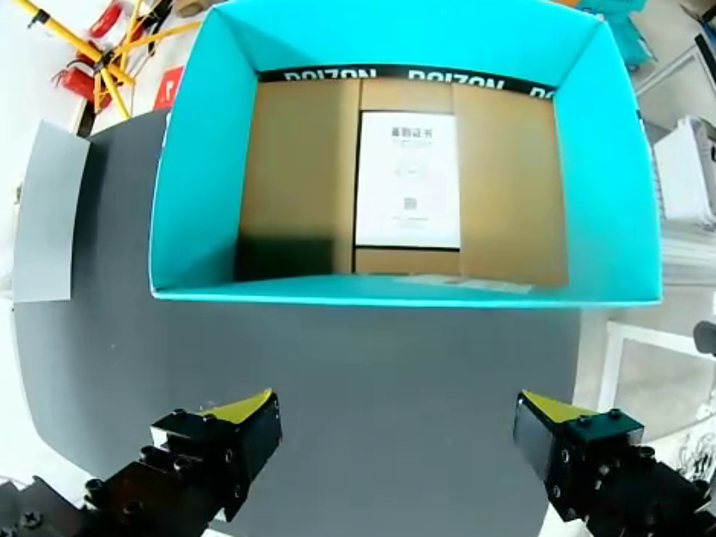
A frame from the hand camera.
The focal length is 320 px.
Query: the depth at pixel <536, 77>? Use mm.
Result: 294
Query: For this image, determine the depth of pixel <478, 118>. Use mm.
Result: 340
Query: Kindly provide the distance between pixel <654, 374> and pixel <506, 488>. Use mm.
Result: 485
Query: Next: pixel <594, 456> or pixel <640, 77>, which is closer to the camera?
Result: pixel <594, 456>
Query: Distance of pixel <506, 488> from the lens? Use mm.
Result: 322
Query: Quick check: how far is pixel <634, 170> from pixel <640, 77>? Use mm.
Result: 369
